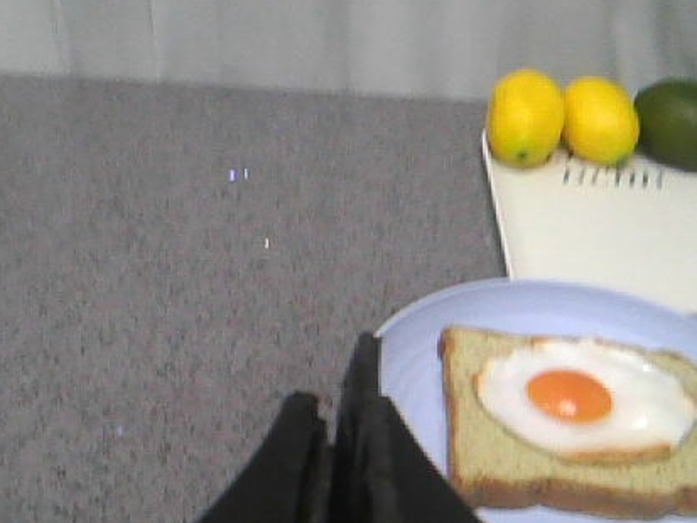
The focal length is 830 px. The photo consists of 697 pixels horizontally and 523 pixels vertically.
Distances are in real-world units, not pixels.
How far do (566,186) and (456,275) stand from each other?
155 mm

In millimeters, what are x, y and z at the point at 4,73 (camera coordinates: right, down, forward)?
(-331, -181, 801)

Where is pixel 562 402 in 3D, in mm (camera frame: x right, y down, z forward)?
(103, 68, 399)

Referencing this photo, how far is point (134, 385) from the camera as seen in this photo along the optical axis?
17.75 inches

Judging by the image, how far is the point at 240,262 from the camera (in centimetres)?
54.9

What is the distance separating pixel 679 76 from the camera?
764 mm

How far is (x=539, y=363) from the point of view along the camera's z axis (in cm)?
42.7

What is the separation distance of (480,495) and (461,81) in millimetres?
493

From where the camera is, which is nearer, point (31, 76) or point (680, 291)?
point (680, 291)

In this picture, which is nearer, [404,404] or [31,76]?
[404,404]

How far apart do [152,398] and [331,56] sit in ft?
1.426

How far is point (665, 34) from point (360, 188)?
32.7cm

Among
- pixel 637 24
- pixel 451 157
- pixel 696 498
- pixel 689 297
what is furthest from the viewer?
pixel 637 24

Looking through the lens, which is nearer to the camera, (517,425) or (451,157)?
(517,425)

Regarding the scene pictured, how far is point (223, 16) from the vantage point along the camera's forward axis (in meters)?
0.757

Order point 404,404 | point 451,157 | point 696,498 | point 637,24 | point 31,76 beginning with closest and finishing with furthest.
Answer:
1. point 696,498
2. point 404,404
3. point 451,157
4. point 637,24
5. point 31,76

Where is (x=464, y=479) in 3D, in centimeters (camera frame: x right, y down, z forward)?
(5.3, 9.9, 37.4)

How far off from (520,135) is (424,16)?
17.5cm

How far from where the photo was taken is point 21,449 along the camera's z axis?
41.2 centimetres

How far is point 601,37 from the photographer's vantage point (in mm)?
749

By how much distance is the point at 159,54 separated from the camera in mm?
784

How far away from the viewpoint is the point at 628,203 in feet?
2.048

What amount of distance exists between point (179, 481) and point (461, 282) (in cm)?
22.8
